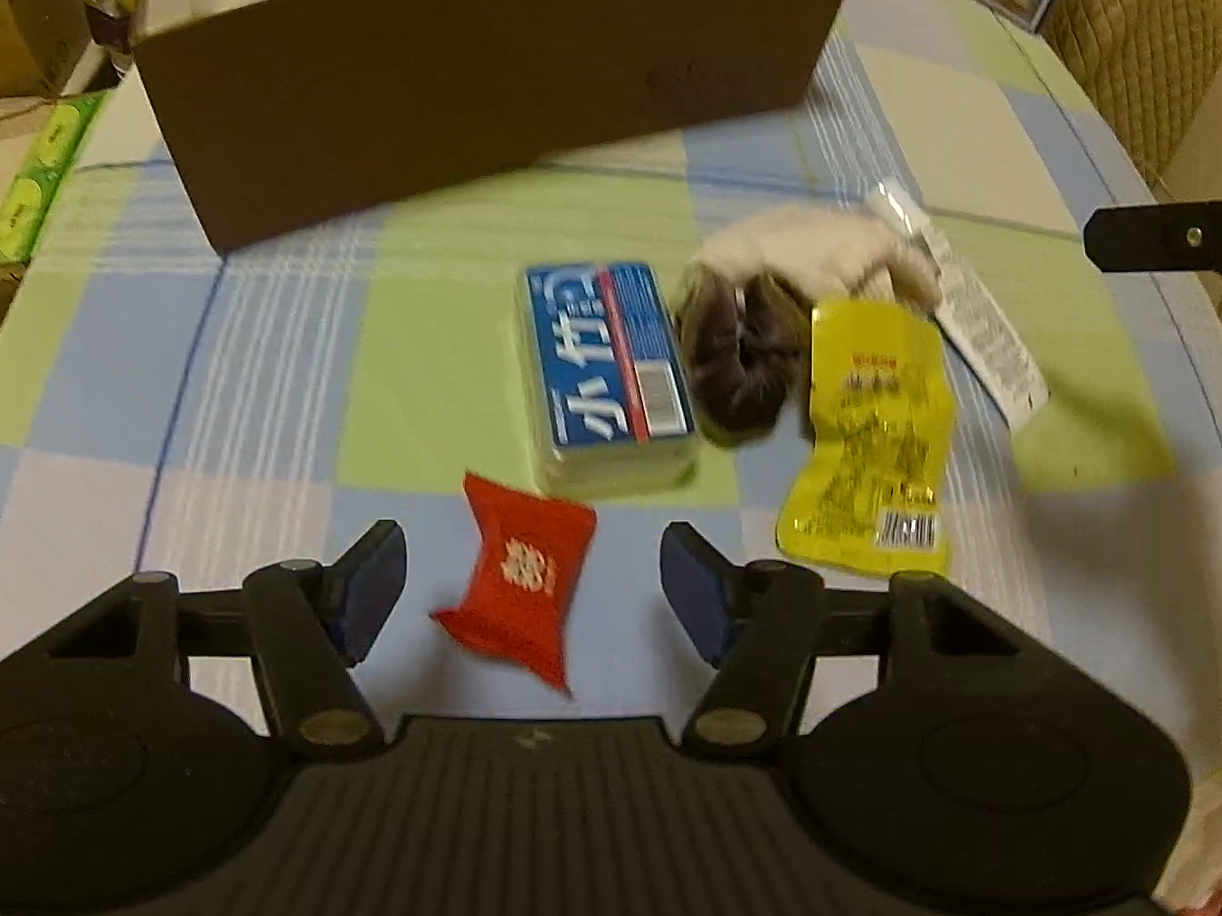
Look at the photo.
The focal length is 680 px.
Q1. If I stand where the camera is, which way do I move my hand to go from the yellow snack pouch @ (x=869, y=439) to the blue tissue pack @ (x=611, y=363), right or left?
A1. left

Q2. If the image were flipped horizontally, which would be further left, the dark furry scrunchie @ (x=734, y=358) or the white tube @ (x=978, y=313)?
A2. the white tube

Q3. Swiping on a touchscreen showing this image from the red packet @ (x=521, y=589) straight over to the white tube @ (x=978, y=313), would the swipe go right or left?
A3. right

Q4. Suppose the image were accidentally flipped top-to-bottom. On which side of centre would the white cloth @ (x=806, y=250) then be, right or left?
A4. right

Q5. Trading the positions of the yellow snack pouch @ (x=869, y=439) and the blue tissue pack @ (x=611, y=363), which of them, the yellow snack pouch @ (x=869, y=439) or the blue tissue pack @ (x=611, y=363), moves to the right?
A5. the blue tissue pack

